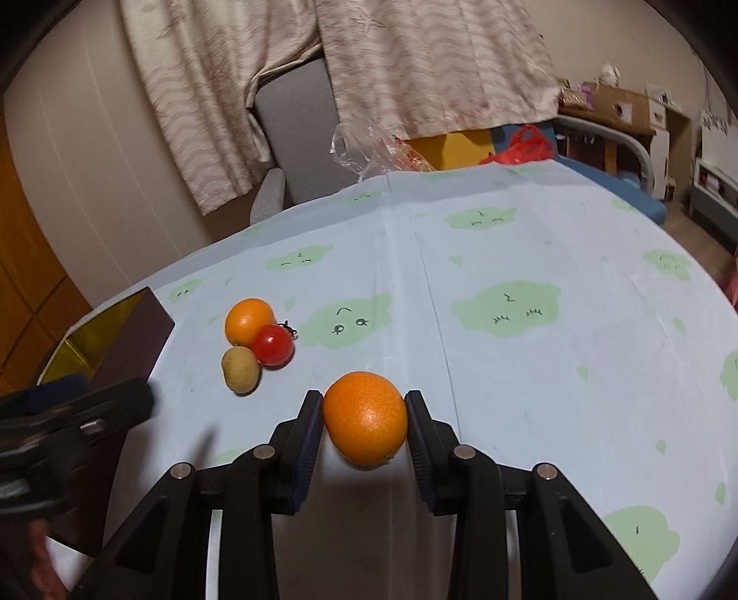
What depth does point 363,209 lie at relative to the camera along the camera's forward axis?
31.3 centimetres

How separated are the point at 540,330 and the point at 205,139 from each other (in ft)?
3.672

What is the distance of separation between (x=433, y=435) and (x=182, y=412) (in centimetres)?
17.8

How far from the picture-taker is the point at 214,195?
0.876 meters

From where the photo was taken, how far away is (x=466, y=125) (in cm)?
75.2

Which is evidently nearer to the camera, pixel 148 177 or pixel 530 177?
pixel 530 177

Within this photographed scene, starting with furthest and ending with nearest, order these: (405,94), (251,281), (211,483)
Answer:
(405,94), (251,281), (211,483)

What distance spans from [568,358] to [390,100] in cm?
93.2

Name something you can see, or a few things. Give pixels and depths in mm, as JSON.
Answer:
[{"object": "crinkled plastic bag", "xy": [383, 148], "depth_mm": 551}, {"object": "brown kiwi-like fruit", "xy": [240, 369], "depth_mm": 160}, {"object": "cherry tomato", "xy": [273, 344], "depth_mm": 168}]

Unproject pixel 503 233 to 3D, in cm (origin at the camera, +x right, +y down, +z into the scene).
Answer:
(12.0, -7.6, 21.2)

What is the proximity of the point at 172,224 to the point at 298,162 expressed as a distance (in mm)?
737

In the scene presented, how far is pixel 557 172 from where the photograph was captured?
0.284m

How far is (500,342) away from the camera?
5.59 inches

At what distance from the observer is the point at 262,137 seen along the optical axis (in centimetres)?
79.5

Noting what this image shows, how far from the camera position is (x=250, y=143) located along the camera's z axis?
2.570ft

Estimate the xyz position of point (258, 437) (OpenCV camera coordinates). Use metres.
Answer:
(-0.058, 0.064, 0.141)

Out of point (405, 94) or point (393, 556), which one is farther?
point (405, 94)

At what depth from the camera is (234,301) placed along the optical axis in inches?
10.02
